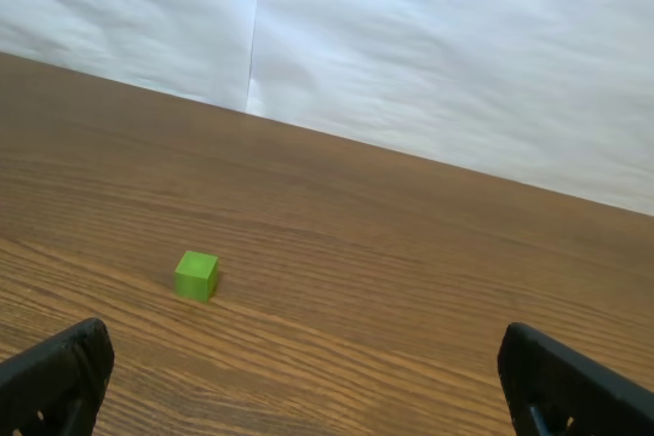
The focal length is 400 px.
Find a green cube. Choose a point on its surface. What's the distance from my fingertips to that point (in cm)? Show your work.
Where the fingertips would meet: pixel (304, 344), depth ≈ 9.9 cm
Green cube: pixel (199, 265), depth ≈ 31.5 cm
Forward = object depth − fingertip depth = 31.5 − 9.9 = 21.6 cm
Right of the fingertips ≈ -8.3 cm
Down from the fingertips ≈ 0.4 cm
Total distance = √(forward² + right² + down²) = √(21.6² + (-8.3)² + 0.4²) = 23.1 cm
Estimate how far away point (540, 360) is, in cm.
8.2
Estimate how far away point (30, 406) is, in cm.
7.1
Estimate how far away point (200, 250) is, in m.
0.361
